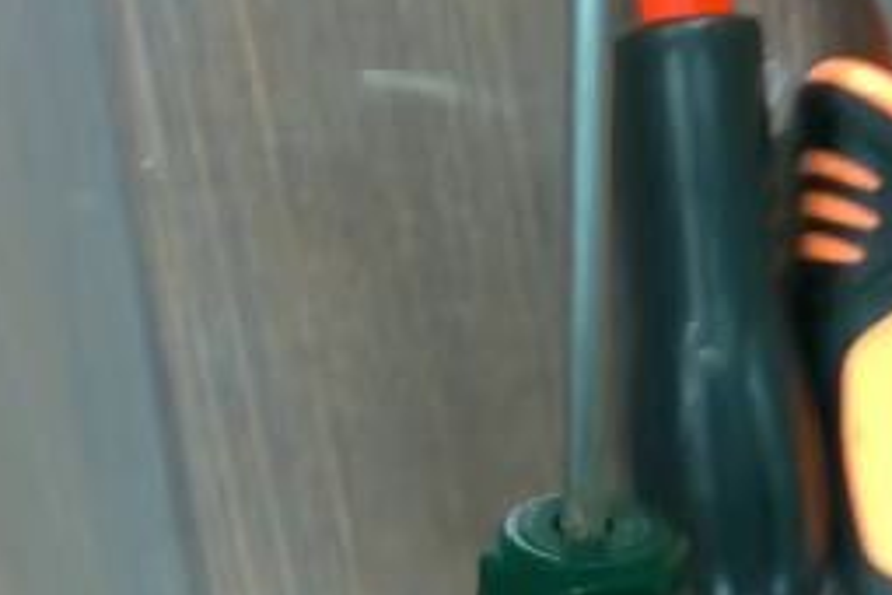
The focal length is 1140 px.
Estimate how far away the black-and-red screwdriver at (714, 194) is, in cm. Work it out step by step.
Real size ≈ 1.8 cm
Edge pixels: (628, 203), (781, 188)
Size in pixels = √((781 − 628)² + (203 − 188)²) = 154 px
Distance = focal length × real size / size in pixels = 1140 × 1.8 / 154 = 13.3 cm
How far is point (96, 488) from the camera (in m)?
0.15
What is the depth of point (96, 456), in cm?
14.5
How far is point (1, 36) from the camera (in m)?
0.14
